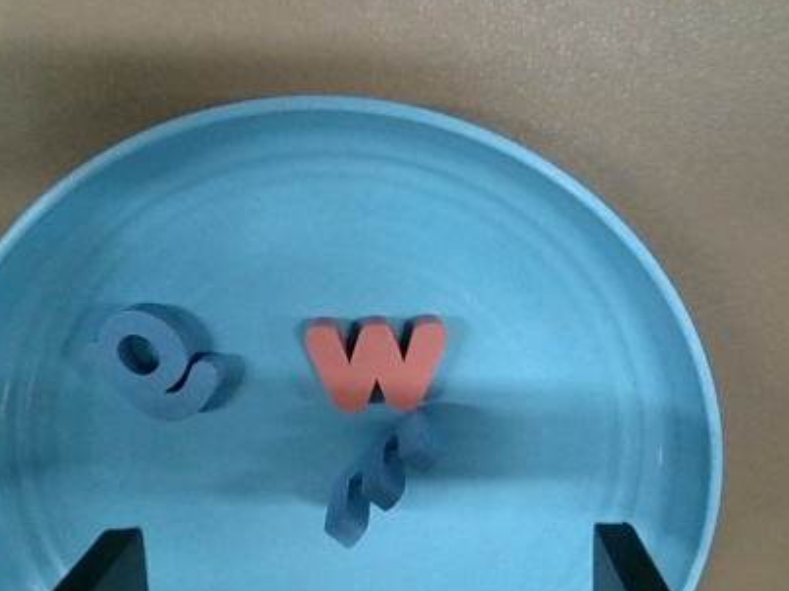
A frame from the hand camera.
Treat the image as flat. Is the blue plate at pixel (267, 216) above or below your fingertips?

above

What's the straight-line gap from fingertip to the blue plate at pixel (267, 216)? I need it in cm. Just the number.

8.1

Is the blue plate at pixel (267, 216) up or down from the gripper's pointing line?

up

